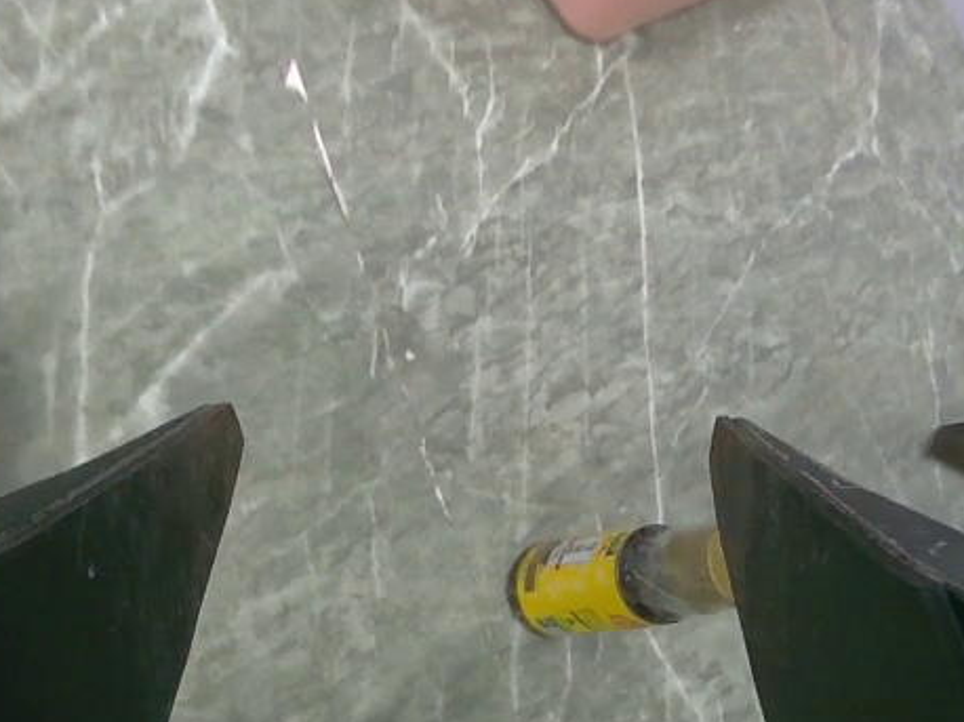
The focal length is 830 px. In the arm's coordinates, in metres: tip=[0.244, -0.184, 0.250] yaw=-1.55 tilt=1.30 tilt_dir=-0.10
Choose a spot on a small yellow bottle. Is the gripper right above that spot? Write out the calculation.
Small yellow bottle: pixel (647, 575)
Going straight down, the gripper lands at: (264, 570)
Error right in the image: about 0.118 m
Error up in the image: about -0.005 m
Image right, in the arm's axes = (cos(yaw), sin(yaw)) = (cos(-1.55), sin(-1.55)) = (0.021, -1.000)
Image up, in the arm's axes = (-sin(yaw), cos(yaw)) = (1.000, 0.021)
Move = error right * image right + error up * image up = 0.118 * (0.021, -1.000) + (-0.005) * (1.000, 0.021) = (-0.003, -0.118) m
Goal = tip + move = (0.244, -0.184) + (-0.003, -0.118) = (0.241, -0.302) m
Distance to move = sqrt((-0.003)^2 + (-0.118)^2) = 0.118 m
Lined up (within 0.02 m)? 0.118 >= 0.02, so no
